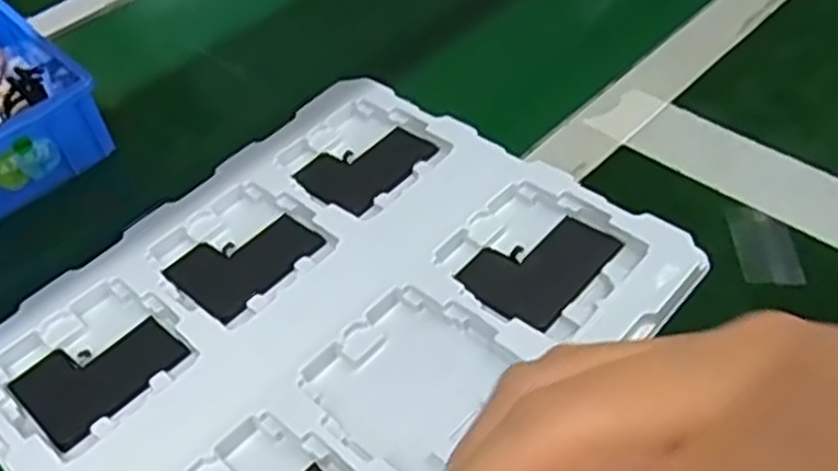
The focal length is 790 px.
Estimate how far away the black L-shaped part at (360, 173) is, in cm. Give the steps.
Edge pixels: (294, 177), (438, 148)
True size ~ 9.5 cm
Apparent size = sqrt((438 - 294)**2 + (177 - 148)**2) = 147 px
Depth = focal length * true size / apparent size = 790 * 9.5 / 147 = 51.1 cm
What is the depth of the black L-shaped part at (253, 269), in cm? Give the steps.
Edge pixels: (192, 300), (293, 219)
True size ~ 7.7 cm
Apparent size = sqrt((293 - 192)**2 + (300 - 219)**2) = 129 px
Depth = focal length * true size / apparent size = 790 * 7.7 / 129 = 47.2 cm
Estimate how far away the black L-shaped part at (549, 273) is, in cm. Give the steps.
Edge pixels: (575, 219), (492, 310)
True size ~ 6.8 cm
Apparent size = sqrt((575 - 492)**2 + (310 - 219)**2) = 123 px
Depth = focal length * true size / apparent size = 790 * 6.8 / 123 = 43.7 cm
